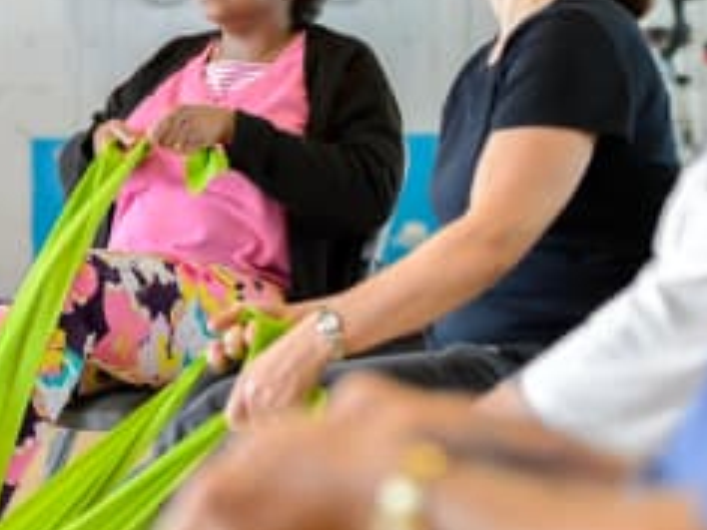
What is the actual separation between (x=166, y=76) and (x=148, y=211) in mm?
341

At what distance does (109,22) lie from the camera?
9371 mm

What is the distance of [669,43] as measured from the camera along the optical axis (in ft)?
22.1

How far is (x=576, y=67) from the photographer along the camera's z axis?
2977 mm

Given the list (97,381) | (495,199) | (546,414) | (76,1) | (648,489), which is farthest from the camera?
(76,1)

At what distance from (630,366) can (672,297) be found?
0.10 metres

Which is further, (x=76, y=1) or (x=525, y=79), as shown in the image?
(x=76, y=1)

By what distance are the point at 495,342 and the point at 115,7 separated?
6.42 meters

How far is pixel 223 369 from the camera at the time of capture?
3.34 meters

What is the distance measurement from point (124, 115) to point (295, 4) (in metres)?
0.33

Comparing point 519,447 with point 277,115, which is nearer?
point 519,447

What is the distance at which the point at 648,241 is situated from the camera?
3045 mm

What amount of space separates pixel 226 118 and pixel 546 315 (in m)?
0.91

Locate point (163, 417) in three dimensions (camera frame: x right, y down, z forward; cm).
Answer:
(-22, 18, 318)

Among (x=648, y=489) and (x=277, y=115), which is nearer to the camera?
(x=648, y=489)

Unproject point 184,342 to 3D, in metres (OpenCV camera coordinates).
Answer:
(-0.24, 0.11, 3.86)

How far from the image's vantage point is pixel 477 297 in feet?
10.2

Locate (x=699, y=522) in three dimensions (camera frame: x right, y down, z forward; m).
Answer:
(0.15, 0.11, 1.19)

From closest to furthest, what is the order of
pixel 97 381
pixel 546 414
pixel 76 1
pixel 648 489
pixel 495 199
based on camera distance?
pixel 648 489, pixel 546 414, pixel 495 199, pixel 97 381, pixel 76 1

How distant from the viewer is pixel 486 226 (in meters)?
2.94

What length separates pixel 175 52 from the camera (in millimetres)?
4388

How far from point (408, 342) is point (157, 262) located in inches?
17.5

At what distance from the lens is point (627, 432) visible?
6.80 feet
